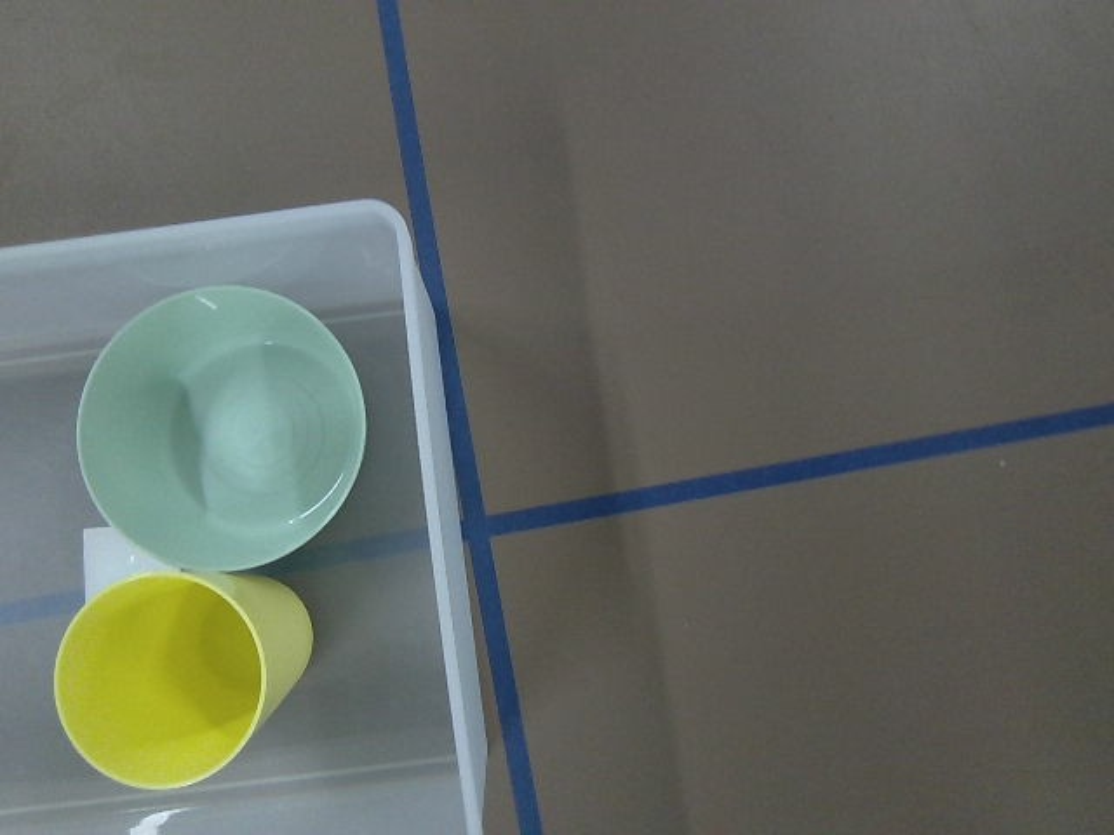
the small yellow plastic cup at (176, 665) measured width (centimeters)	8.4
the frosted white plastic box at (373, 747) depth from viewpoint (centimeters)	36.4
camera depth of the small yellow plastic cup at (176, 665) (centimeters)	35.3
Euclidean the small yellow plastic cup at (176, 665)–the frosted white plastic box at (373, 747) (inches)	3.7
